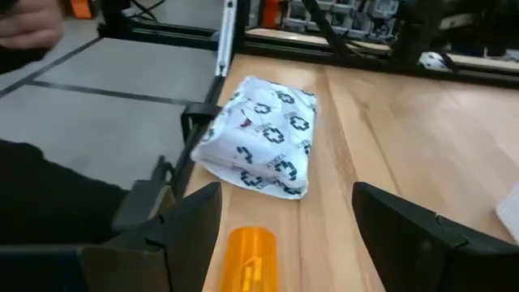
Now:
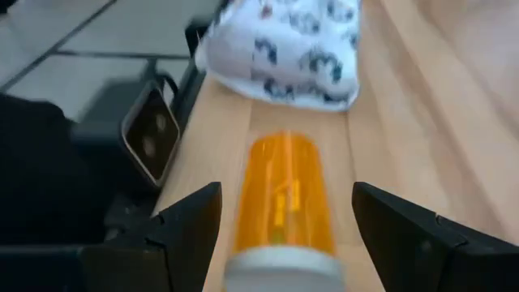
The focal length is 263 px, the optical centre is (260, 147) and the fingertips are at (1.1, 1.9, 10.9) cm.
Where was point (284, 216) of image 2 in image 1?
[250, 284]
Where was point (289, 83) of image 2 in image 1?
[259, 176]
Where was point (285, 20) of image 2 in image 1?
[260, 131]
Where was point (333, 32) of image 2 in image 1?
[293, 142]
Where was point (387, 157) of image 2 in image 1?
[324, 238]
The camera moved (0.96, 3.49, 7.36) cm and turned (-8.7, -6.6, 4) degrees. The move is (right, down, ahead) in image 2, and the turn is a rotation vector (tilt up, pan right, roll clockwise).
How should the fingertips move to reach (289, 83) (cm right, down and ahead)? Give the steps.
In image 1: (259, 176)
Lens distortion: small
Corrected for the turn = (259, 176) rotated by (8.7, 6.6, -4) degrees = (290, 135)
Shift in y = 135 - 83 = 52 px
Pixels from centre = 135 - 147 = -12 px
Depth = (focal length · move down - pixels from centre · move ahead) / shift = (263 · 3.49 - (-12) · 7.36) / 52 = (917.87 - (-88.32)) / 52 = 1006.19 / 52 = 19.3 cm
Right of the camera = (x - centre x) · depth / focal length = (289 - 260) · 19.3 / 263 = 2.1 cm
Down from the camera = (y - centre y) · depth / focal length = (83 - 147) · 19.3 / 263 = -4.7 cm
Offset = (right, down, depth) - fingertips = (2.1, -4.7, 19.3) - (1.1, 1.9, 10.9) = (1.0, -6.6, 8.4) cm
Would closing now pinch that exact spot? no
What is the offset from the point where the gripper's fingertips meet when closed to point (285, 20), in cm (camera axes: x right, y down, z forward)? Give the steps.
In image 1: (260, 131)
Lens distortion: small
Corrected for the turn = (260, 131) rotated by (8.7, 6.6, -4) degrees = (288, 89)
Shift in y = 89 - 20 = 69 px
Pixels from centre = 89 - 147 = -58 px
Depth = (focal length · move down - pixels from centre · move ahead) / shift = (263 · 3.49 - (-58) · 7.36) / 69 = (917.87 - (-426.88)) / 69 = 1344.75 / 69 = 19.5 cm
Right of the camera = (x - centre x) · depth / focal length = (285 - 260) · 19.5 / 263 = 1.9 cm
Down from the camera = (y - centre y) · depth / focal length = (20 - 147) · 19.5 / 263 = -9.4 cm
Offset = (right, down, depth) - fingertips = (1.9, -9.4, 19.5) - (1.1, 1.9, 10.9) = (0.8, -11.3, 8.6) cm
Would closing now pinch that exact spot? no
